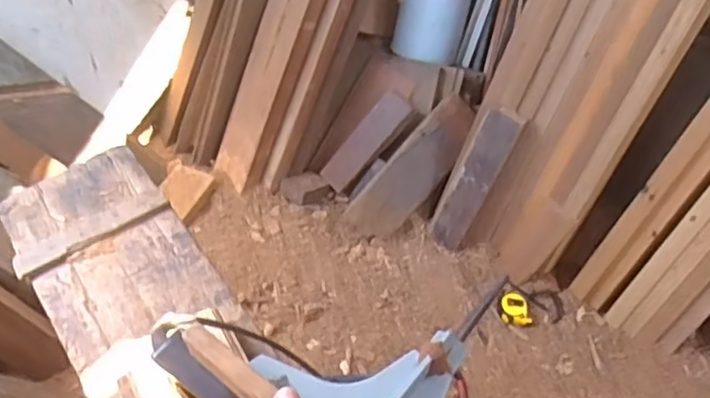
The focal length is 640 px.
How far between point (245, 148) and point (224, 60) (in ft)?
0.699

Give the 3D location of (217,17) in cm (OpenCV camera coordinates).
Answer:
(-32.1, -42.4, 149.9)

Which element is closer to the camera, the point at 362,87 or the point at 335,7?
the point at 335,7

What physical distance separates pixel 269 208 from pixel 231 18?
444 mm

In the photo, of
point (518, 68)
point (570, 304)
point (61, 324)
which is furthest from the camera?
point (570, 304)

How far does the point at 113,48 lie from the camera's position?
149.1cm

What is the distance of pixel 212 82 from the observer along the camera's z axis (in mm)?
1554

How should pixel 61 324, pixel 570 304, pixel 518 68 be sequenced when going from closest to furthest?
pixel 61 324
pixel 518 68
pixel 570 304

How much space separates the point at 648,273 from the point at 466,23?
0.722 metres

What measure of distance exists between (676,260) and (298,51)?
0.893 metres

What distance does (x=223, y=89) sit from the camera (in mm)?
1541

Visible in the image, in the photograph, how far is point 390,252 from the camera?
149.4cm

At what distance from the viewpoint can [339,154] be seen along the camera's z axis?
157.1cm

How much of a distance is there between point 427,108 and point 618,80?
43.5 centimetres

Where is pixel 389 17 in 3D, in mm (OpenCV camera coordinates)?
(89, -462, 1641)

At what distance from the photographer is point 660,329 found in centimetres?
134.6

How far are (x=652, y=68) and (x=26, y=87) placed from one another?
46.79 inches

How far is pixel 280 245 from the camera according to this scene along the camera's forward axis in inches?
57.84

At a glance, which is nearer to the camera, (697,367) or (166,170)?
(697,367)

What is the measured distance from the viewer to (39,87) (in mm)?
1307

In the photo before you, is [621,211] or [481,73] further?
[481,73]

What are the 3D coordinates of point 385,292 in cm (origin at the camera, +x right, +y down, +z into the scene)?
(6.7, 20.6, 142.1)

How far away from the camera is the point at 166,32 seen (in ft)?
5.126
